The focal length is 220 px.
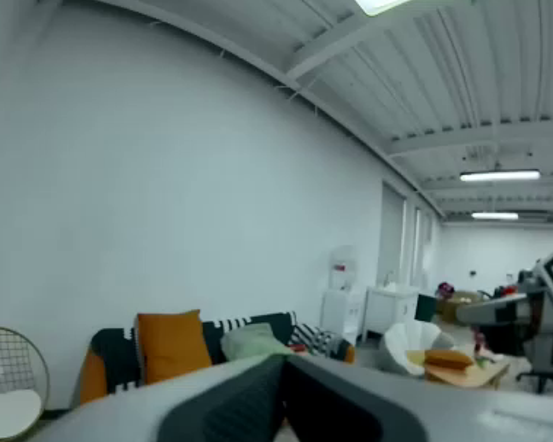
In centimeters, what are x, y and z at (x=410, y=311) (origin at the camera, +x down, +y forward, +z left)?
(160.3, 345.2, -248.2)

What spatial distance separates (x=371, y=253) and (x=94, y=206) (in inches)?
145.16

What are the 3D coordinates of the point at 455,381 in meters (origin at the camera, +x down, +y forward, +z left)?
(1.223, 1.173, -1.447)

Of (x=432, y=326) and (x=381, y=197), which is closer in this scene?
(x=432, y=326)

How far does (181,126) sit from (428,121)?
313.8 cm

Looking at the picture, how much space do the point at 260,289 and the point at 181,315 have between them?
0.841 meters

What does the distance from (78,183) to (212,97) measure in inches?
52.11

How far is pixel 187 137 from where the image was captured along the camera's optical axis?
1729 mm

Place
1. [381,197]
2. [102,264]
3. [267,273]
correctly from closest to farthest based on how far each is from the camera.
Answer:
[102,264], [267,273], [381,197]

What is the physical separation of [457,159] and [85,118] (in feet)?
17.288

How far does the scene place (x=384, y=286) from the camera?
372.0cm

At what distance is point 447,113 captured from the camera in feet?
7.842

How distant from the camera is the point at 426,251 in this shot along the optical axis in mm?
5864

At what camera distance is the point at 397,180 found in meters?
4.344

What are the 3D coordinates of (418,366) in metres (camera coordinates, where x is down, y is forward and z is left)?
(1.691, 2.007, -1.713)

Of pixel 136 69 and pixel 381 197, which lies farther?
pixel 381 197

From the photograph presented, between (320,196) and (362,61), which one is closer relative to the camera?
(362,61)

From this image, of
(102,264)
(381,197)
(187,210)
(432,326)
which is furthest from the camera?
(381,197)

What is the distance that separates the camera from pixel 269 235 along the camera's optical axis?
2.208 meters

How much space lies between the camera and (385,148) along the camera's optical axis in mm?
3408

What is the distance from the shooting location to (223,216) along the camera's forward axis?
1.909 meters

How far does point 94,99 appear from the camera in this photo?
126.4 cm

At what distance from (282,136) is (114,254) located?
1.961m
